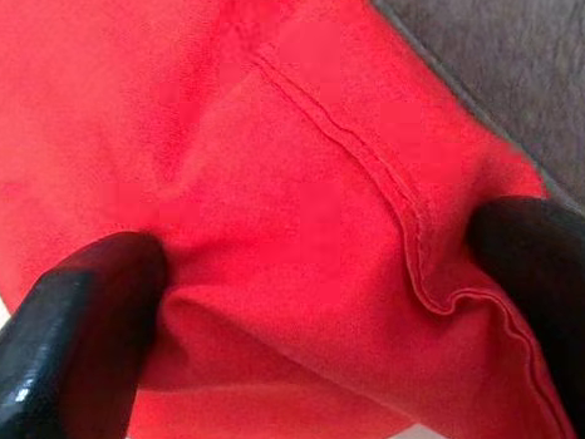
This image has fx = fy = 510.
> distance camera the pillow located at 285,156
(in mm)
about 88 mm
> i need the depth for point 497,242
(in mm)
about 84 mm
> Point 434,218 — depth? (in mm)
about 81 mm
> What's the 3D distance the pillow located at 285,156 to point 0,351? (in mm)
about 53 mm
> Report the depth value at point 490,243. (in mm)
about 85 mm
> Let me know the depth of point 527,422. (in mm)
about 76 mm
